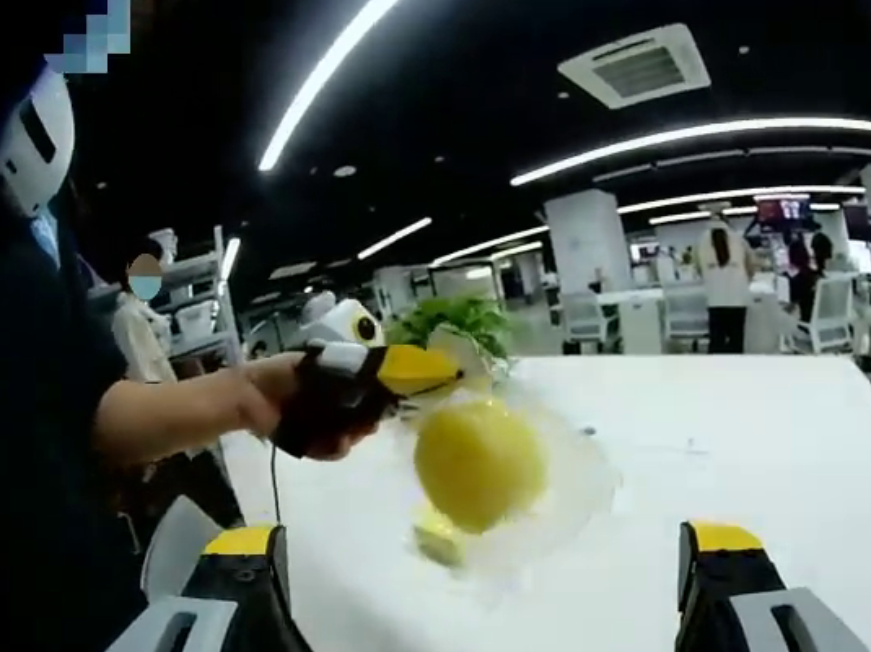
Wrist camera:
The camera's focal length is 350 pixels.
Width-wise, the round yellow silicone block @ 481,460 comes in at 0.07 metres.
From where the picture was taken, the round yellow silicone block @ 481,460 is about 0.17 metres away.
